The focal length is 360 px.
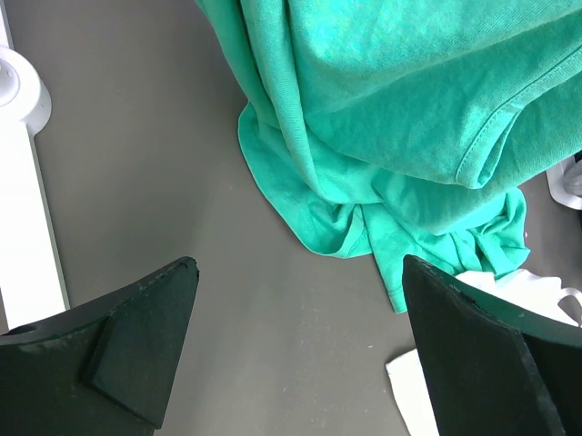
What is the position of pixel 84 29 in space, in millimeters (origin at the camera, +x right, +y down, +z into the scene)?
(-159, -142, 263)

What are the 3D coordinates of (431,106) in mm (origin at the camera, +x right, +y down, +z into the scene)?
(61, -51, 160)

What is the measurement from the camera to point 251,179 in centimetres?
29.1

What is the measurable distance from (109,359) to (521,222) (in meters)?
0.344

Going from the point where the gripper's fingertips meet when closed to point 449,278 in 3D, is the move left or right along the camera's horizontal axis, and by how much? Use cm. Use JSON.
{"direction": "right", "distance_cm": 4.9}

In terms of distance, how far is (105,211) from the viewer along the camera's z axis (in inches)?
9.77

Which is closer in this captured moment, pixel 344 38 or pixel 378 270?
pixel 344 38

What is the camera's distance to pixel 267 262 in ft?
0.935

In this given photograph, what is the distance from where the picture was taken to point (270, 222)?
0.955 ft

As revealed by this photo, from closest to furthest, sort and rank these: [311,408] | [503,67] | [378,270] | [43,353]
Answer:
[43,353]
[503,67]
[311,408]
[378,270]

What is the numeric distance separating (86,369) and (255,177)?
0.737 feet

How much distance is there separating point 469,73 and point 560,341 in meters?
0.114

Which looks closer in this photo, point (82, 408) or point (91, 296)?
point (82, 408)

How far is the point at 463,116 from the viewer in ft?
0.490

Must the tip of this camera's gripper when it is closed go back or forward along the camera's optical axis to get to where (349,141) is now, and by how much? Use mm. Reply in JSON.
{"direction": "forward", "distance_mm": 66}

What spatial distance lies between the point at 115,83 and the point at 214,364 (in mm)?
222

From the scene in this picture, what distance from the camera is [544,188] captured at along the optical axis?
0.428 m

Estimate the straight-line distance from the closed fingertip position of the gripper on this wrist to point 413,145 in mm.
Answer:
85

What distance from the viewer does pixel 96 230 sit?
0.244m

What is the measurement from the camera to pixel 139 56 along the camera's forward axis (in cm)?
27.5

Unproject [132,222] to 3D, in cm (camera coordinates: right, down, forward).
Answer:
(-11.7, 0.3, 25.3)

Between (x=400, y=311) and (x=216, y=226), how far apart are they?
17.7 centimetres

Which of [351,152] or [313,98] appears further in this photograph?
[351,152]

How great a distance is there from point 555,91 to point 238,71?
6.39 inches

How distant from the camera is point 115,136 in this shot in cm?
25.9

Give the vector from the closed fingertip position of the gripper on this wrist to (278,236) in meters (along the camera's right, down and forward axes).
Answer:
(-0.015, -0.004, 0.143)

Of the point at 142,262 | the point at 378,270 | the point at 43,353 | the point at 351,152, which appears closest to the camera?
the point at 43,353
